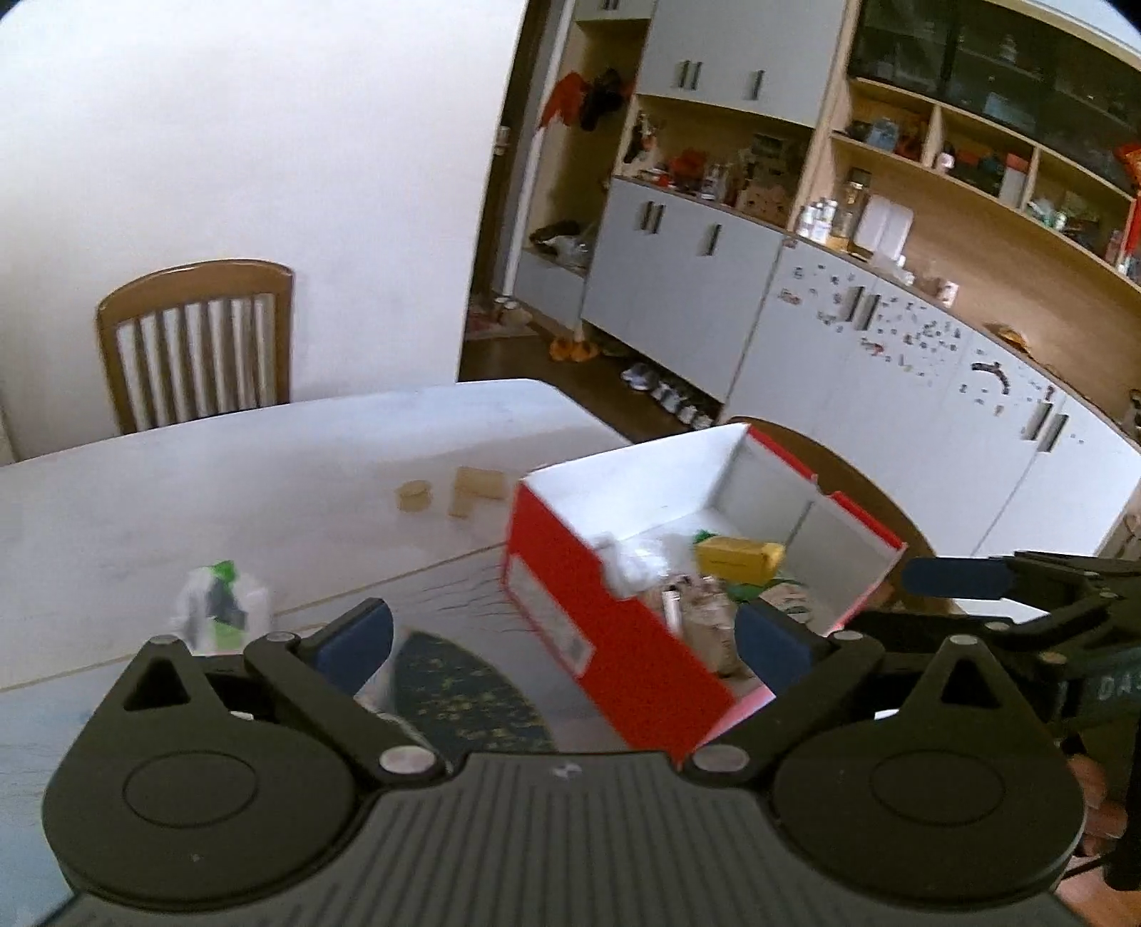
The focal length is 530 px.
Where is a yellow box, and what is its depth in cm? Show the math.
Location: (727, 558)
Endpoints: (736, 582), (741, 539)
Size in the image = √((741 - 736)² + (582 - 539)²) = 43 px
Actual size ≈ 3.9 cm
Distance from the camera = focal length × actual size / size in the image = 530 × 3.9 / 43 = 48.1 cm
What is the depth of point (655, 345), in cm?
249.3
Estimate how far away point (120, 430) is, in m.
0.875
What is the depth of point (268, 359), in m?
1.082
